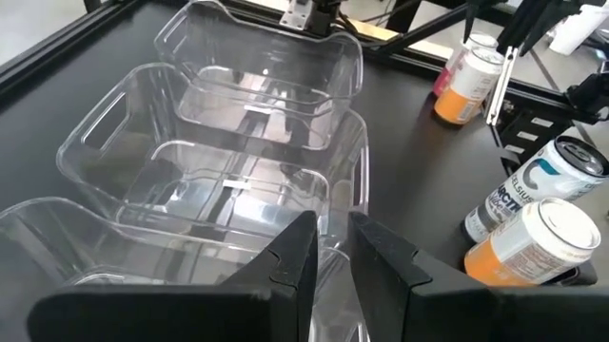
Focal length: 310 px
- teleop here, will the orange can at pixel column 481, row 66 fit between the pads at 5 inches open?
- Yes.
